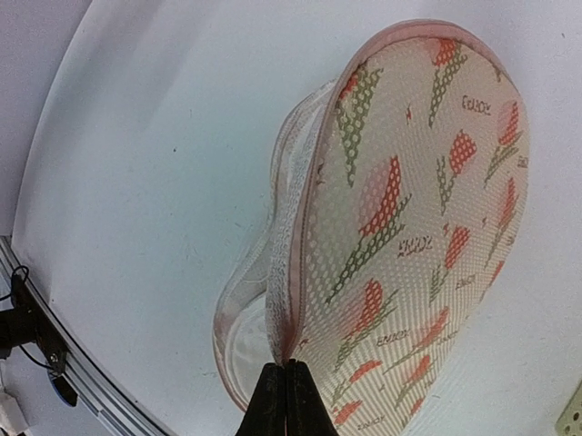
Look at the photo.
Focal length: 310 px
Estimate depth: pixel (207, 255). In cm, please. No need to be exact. 29 centimeters.
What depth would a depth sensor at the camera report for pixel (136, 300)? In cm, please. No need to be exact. Its depth is about 32 centimeters.
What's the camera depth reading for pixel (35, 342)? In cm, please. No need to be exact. That's 39 centimeters.
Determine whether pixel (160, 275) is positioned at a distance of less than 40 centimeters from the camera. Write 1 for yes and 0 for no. 1
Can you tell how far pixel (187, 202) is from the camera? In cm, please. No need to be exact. Roughly 29 centimeters from the viewpoint.
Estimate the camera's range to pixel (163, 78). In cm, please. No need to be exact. Close to 30 centimeters.
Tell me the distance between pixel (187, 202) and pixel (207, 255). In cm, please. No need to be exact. The distance is about 6 centimeters.
